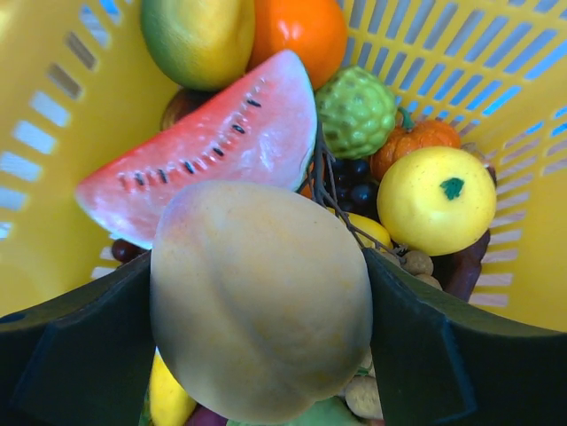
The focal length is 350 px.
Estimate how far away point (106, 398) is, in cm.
9.1
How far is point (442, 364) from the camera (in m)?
0.073
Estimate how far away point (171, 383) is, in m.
0.217
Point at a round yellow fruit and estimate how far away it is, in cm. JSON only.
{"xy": [436, 201], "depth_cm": 22.2}
